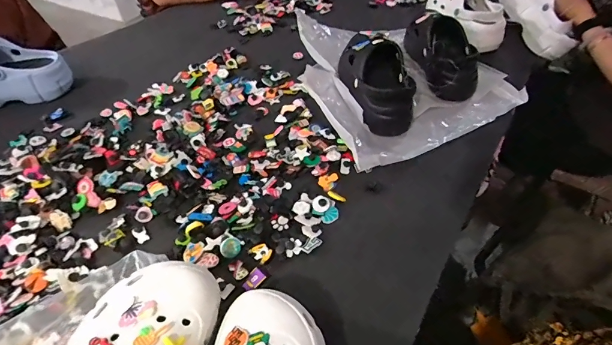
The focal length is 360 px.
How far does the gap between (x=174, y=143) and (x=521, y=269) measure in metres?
0.841

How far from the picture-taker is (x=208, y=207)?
521mm

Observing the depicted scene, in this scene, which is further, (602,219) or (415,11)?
(602,219)

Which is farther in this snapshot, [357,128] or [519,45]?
[519,45]

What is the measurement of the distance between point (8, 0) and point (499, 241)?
2.111 meters

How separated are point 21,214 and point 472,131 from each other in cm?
72.0

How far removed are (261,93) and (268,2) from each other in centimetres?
48.2

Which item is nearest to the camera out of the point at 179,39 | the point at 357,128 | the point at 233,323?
the point at 233,323

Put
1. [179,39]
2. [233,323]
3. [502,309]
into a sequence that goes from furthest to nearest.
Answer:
1. [179,39]
2. [502,309]
3. [233,323]

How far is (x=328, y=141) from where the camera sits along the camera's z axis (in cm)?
62.7

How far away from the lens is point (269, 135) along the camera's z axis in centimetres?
63.9

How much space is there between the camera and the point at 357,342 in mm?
402

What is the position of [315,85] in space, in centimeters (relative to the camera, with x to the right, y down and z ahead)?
(2.0, -16.8, 68.9)

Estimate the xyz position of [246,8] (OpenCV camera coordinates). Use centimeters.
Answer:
(-17.6, -49.4, 108.0)

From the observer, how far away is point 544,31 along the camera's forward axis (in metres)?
0.801

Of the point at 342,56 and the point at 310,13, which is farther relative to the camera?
the point at 310,13

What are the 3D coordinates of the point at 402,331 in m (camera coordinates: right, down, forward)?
(0.110, 0.182, 0.407)

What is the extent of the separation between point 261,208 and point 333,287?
0.490 feet

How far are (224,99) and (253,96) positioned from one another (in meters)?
0.063

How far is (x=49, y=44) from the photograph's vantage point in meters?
1.574

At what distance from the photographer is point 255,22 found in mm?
960

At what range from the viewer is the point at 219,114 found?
0.677 meters

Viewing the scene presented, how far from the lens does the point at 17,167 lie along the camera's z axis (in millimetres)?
587
